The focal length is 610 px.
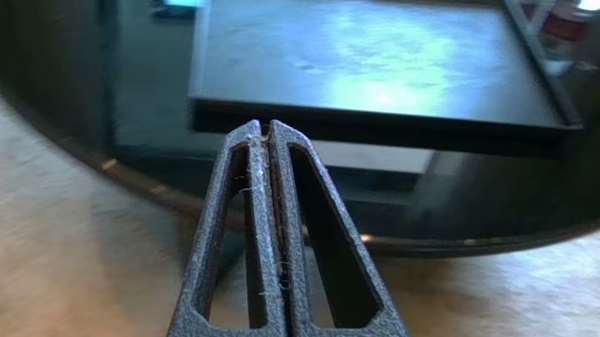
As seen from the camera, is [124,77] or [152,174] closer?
[152,174]

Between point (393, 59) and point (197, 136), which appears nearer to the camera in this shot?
point (197, 136)

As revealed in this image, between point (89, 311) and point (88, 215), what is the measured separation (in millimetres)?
182

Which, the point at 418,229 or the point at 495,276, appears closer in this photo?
the point at 418,229

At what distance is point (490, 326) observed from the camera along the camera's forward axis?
3.196ft

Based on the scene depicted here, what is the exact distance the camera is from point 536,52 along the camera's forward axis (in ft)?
2.200

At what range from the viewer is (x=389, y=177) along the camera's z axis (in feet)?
1.734

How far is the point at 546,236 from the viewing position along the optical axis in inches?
20.09

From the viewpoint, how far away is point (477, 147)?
57.5 centimetres

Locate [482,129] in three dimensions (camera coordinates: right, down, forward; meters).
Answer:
(0.160, -0.035, 0.575)

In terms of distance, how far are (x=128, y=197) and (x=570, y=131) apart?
0.696 metres

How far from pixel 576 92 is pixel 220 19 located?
0.374m

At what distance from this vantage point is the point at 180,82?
1.883 feet

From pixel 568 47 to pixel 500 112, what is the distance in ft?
0.585

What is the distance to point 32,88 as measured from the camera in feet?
1.757

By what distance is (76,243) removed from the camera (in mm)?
937

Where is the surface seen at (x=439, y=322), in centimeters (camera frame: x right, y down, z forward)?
(20.8, 23.7, 96.2)

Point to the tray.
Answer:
[371,55]
